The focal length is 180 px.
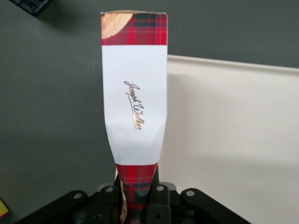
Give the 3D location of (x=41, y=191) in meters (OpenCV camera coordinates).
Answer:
(-0.169, 0.120, 0.278)

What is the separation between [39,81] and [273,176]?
37.1 centimetres

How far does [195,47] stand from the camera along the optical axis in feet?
0.831

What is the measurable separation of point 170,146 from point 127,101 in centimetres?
16.3

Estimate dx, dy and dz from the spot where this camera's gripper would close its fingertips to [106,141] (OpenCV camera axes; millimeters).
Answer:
(-53, -13, 105)

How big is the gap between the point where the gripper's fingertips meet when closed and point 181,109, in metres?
0.126

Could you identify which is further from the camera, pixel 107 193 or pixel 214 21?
pixel 214 21

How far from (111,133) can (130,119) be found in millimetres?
16

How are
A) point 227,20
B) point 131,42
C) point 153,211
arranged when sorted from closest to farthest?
1. point 153,211
2. point 131,42
3. point 227,20

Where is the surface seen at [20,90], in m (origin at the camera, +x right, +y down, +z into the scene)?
(-0.192, -0.035, 0.266)

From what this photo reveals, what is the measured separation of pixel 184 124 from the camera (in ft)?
0.857

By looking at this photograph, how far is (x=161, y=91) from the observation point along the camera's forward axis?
0.115 m

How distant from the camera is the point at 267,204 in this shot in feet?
0.868

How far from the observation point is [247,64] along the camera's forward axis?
0.253 meters

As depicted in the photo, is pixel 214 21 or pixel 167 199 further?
pixel 214 21

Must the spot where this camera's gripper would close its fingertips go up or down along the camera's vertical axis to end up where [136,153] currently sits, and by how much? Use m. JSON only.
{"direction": "up", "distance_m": 0.027}

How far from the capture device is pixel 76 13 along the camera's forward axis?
258 millimetres

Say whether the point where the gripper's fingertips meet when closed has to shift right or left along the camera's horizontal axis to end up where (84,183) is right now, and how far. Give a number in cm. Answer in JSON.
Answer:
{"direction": "left", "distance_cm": 8.8}

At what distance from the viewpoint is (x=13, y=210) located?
0.921ft

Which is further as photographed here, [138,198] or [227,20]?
[227,20]

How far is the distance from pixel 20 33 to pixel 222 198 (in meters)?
0.380

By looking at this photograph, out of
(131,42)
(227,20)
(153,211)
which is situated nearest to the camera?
(153,211)

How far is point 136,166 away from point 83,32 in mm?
226

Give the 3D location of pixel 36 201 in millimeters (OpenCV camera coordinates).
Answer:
(-176, 135, 278)

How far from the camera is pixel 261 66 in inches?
9.95

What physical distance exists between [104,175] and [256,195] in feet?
0.741

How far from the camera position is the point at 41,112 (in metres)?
0.270
